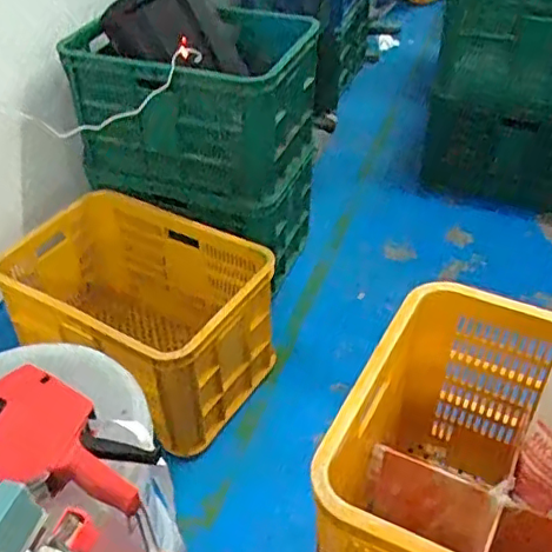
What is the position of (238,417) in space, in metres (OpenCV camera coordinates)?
(-0.083, 0.311, 1.458)

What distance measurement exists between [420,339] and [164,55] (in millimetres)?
825

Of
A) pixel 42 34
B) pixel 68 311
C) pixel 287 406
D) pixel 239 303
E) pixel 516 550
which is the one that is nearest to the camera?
pixel 516 550

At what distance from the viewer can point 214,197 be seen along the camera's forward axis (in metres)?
1.554

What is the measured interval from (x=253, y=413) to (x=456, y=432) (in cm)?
58.7

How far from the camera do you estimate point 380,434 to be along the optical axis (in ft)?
3.376

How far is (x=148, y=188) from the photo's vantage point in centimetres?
157.3

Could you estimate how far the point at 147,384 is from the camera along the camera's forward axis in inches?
47.07

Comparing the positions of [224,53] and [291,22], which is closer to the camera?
[224,53]

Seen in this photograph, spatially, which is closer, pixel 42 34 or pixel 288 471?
pixel 288 471

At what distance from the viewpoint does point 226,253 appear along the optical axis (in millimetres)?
1425

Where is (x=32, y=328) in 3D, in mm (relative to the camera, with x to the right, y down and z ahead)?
(-490, 106, 1321)

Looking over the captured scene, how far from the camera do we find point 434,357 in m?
0.932

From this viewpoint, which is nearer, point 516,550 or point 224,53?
point 516,550

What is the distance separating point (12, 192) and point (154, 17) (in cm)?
47.4

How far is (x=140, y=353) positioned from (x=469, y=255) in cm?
105.8

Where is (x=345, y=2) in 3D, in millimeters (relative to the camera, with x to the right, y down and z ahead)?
(192, -759, 1906)

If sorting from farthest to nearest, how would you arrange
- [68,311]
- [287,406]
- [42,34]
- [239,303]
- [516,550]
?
[42,34], [287,406], [239,303], [68,311], [516,550]

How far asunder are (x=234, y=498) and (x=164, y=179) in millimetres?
730

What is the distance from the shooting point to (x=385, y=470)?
826 mm

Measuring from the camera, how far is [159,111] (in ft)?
4.732

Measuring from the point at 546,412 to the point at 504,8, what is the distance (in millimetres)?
1328

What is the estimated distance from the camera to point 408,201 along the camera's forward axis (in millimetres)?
1899
